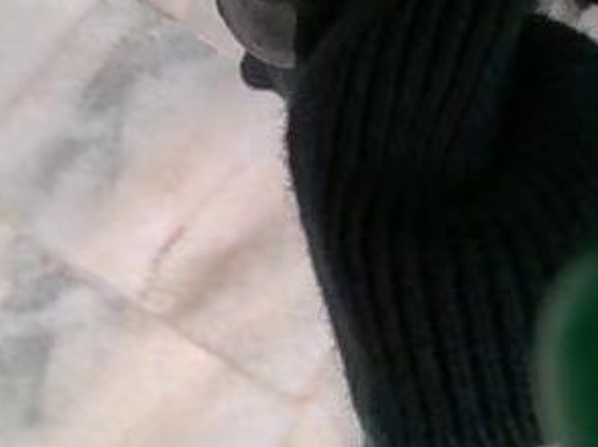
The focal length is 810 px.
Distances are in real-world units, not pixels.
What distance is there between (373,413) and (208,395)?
2.618 ft

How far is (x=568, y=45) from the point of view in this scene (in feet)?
0.23

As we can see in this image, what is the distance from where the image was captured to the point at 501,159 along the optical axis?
2.80 inches

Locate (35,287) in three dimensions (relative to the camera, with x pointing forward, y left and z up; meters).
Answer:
(0.837, 0.265, -0.063)

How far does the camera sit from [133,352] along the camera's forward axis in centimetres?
84.6

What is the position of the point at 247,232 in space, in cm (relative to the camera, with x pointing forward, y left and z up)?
(81.5, 5.1, -0.8)

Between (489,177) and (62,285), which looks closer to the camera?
(489,177)

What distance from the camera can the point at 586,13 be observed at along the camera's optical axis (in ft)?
2.29

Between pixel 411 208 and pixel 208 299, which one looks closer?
pixel 411 208

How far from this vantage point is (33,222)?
0.82 meters

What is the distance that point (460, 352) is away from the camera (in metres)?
0.07

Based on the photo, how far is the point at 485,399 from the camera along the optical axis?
0.240 ft

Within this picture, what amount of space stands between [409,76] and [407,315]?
0.070ft

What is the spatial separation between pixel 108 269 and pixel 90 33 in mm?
233

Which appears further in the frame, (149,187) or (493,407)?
(149,187)

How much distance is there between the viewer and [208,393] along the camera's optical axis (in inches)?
33.54

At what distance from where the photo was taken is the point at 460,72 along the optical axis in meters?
0.06

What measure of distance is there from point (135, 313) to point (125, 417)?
0.375 feet

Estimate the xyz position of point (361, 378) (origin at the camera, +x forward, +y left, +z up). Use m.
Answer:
(0.076, -0.006, -0.014)

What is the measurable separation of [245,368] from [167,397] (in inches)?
3.32
